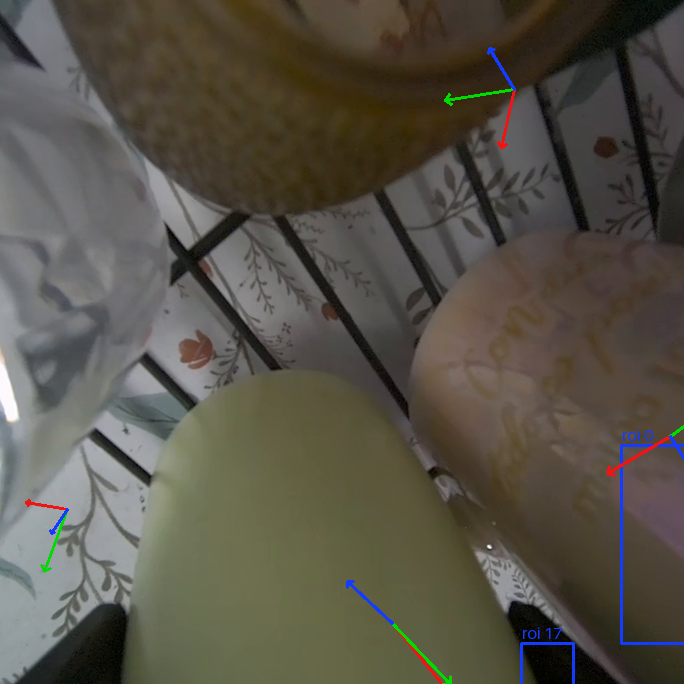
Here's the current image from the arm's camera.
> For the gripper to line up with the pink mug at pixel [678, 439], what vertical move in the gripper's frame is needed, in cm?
Up: 5 centimetres.
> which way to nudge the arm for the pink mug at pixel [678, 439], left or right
Right.
